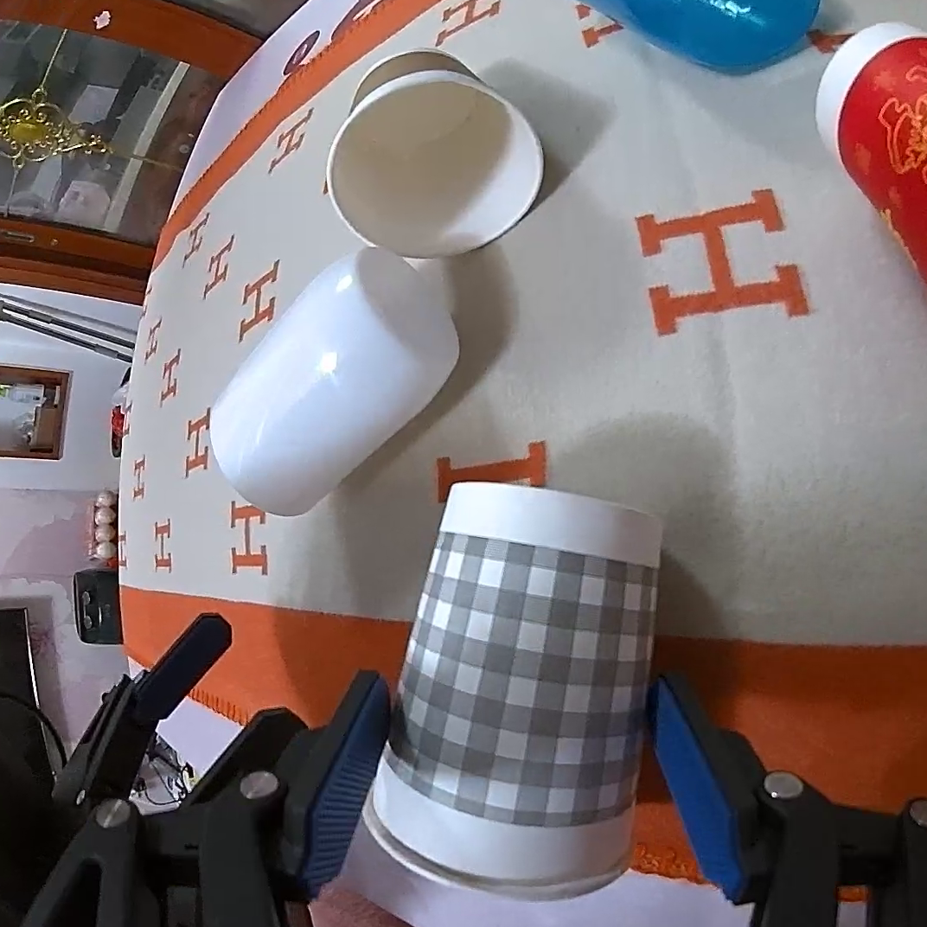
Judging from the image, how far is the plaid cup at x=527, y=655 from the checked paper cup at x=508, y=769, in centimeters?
2.3 cm
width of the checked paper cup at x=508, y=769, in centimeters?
5.4 cm
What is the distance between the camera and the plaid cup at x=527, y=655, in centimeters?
10.0 cm
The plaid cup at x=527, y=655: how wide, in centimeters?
5.3 cm
